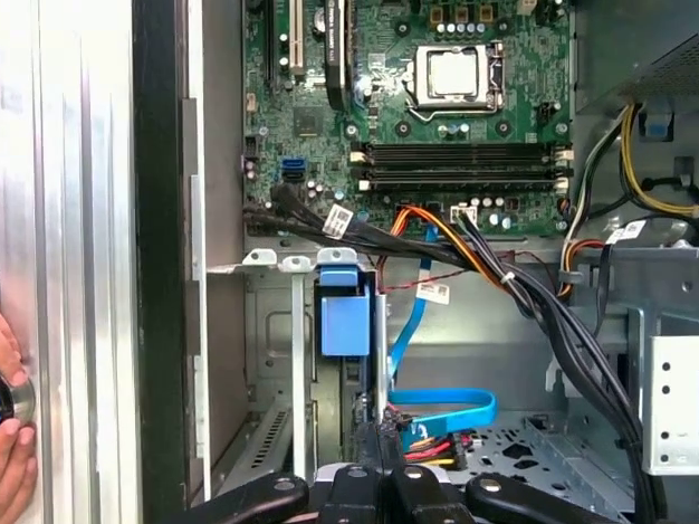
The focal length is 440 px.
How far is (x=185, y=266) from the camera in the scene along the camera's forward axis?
0.182m

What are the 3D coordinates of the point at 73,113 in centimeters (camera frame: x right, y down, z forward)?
(-22.3, -12.0, 35.5)

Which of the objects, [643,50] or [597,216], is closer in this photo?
[643,50]

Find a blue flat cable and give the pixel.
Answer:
(439, 399)

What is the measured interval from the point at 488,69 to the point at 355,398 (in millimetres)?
259

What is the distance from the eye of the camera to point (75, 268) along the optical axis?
0.358 meters

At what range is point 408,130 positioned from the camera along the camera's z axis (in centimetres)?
33.0

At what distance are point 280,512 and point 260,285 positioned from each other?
0.258 metres

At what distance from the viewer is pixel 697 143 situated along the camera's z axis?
0.337m

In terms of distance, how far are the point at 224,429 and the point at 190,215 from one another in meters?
0.155

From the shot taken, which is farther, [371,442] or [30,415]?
[30,415]

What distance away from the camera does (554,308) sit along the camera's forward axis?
0.258 metres

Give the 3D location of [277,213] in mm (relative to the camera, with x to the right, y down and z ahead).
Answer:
(-53, -35, 326)

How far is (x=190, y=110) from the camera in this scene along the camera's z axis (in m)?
0.183

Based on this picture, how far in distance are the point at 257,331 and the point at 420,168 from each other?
17.7 cm

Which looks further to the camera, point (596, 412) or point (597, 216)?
point (597, 216)

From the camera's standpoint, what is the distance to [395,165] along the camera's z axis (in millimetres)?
324

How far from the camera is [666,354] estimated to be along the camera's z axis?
0.612ft
